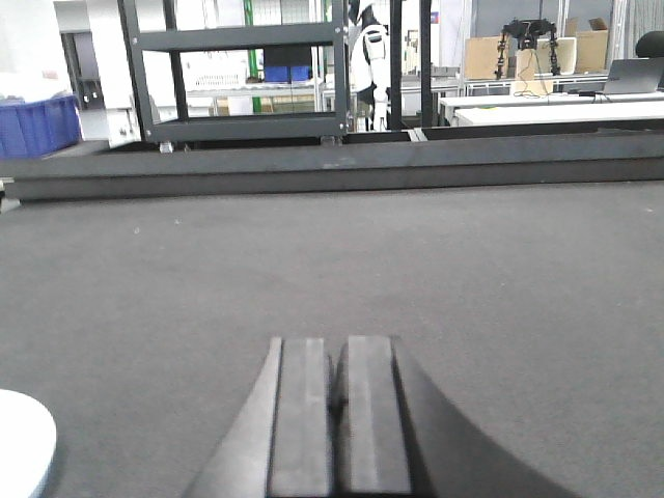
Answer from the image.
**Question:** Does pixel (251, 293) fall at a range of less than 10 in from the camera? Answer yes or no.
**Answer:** no

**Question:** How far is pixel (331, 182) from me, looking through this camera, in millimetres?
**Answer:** 977

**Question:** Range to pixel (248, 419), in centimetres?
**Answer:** 8.8

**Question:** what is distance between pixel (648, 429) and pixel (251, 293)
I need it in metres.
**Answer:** 0.384

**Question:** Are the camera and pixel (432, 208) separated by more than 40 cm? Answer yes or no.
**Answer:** yes

